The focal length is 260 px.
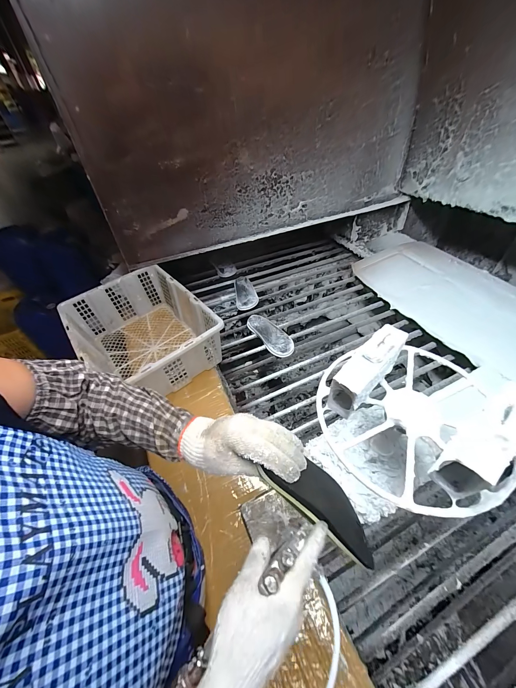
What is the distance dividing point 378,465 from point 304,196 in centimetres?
101.5

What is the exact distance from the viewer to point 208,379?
31.05 inches

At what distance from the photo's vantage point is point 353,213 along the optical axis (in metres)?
1.216

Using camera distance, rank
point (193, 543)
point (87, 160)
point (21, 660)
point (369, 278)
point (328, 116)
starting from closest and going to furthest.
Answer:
point (21, 660) → point (193, 543) → point (87, 160) → point (328, 116) → point (369, 278)

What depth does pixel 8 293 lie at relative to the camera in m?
2.109

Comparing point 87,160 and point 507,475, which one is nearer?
point 507,475

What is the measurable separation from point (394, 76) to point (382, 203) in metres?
0.443

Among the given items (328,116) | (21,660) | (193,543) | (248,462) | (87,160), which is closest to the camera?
(21,660)

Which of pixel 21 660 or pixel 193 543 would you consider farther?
pixel 193 543

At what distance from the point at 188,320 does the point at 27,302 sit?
1.535 meters

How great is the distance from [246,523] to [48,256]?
198.2 cm

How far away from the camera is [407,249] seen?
1217mm

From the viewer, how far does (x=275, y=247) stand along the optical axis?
1.405 m

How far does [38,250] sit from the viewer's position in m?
1.685

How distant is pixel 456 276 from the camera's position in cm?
106.0

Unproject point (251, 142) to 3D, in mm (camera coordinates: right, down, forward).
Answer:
(-22, -710, 912)

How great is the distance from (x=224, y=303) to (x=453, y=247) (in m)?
1.405

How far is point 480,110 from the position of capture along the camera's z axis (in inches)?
33.92

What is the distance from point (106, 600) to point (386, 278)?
1246mm

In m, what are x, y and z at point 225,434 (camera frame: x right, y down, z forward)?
(-0.042, 0.115, 0.328)

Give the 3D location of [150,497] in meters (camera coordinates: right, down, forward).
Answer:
(-0.139, 0.198, 0.334)

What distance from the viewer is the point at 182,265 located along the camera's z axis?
1.305 metres

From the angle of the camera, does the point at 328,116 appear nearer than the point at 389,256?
Yes
